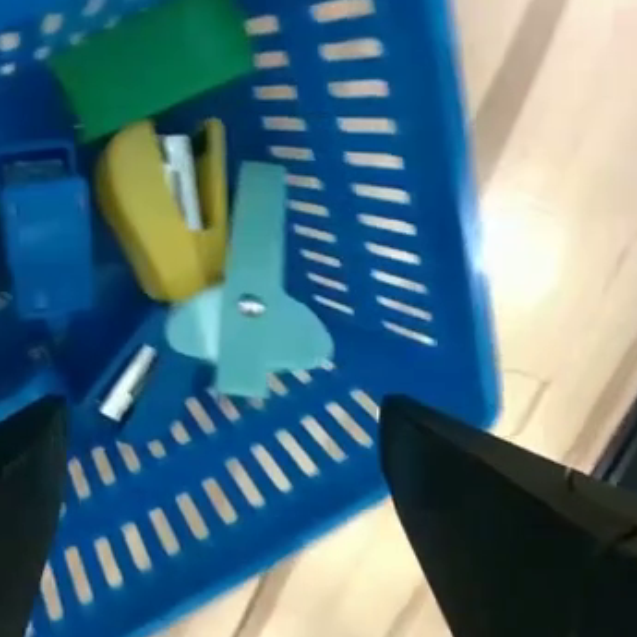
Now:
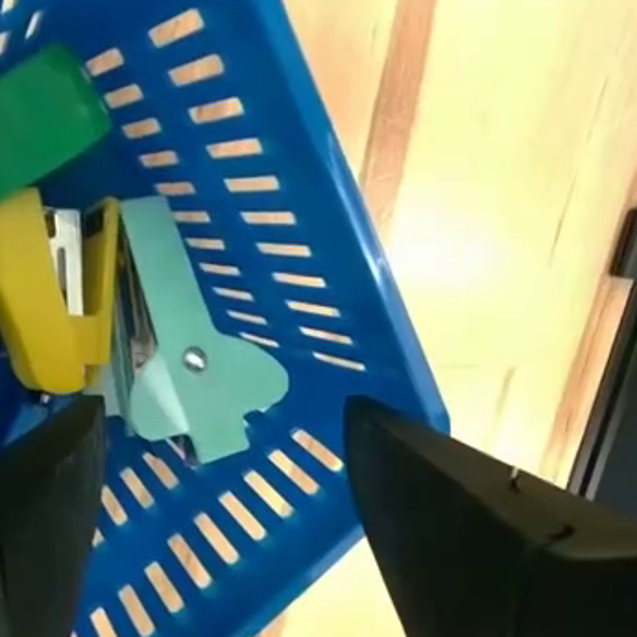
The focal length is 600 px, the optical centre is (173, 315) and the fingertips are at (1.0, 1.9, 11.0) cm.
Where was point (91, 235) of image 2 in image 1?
[202, 155]
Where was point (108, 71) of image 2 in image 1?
[262, 33]
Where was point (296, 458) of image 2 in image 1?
[327, 428]
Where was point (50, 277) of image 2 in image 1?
[167, 196]
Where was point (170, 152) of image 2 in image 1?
[298, 119]
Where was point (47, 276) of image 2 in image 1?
[164, 194]
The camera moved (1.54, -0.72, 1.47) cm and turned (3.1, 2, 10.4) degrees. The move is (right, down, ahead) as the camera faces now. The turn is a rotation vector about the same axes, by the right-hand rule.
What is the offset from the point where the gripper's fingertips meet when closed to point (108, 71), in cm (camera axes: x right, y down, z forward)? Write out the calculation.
In image 1: (262, 33)
Lens distortion: small
Without the rotation = (262, 33) rotated by (-3.1, -2, -10.4) degrees = (191, 63)
Disparity in x = 191 - 108 = 83 px
Pixels from centre = 191 - 173 = 18 px
Depth = (focal length × move right - pixels from centre × move ahead) / disparity = (600 × 1.54 - 18 × 1.47) / 83 = (924 - 26.46) / 83 = 897.54 / 83 = 10.8 cm
Right of the camera = (x - centre x) × depth / focal length = (108 - 173) × 10.8 / 600 = -1.2 cm
Down from the camera = (y - centre y) × depth / focal length = (71 - 315) × 10.8 / 600 = -4.4 cm
Offset = (right, down, depth) - fingertips = (-1.2, -4.4, 10.8) - (1.0, 1.9, 11.0) = (-2.2, -6.3, -0.2) cm
Is that point where the fingertips would close? no
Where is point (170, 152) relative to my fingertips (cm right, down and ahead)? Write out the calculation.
In image 1: (298, 119)
Lens distortion: small
Without the rotation = (298, 119) rotated by (-3.1, -2, -10.4) degrees = (241, 138)
Disparity in x = 241 - 170 = 71 px
Pixels from centre = 241 - 173 = 68 px
Depth = (focal length × move right - pixels from centre × move ahead) / disparity = (600 × 1.54 - 68 × 1.47) / 71 = (924 - 99.96) / 71 = 824.04 / 71 = 11.6 cm
Right of the camera = (x - centre x) × depth / focal length = (170 - 173) × 11.6 / 600 = -0.1 cm
Down from the camera = (y - centre y) × depth / focal length = (152 - 315) × 11.6 / 600 = -3.2 cm
Offset = (right, down, depth) - fingertips = (-0.1, -3.2, 11.6) - (1.0, 1.9, 11.0) = (-1.1, -5.1, 0.6) cm
Is that point where the fingertips would close? no
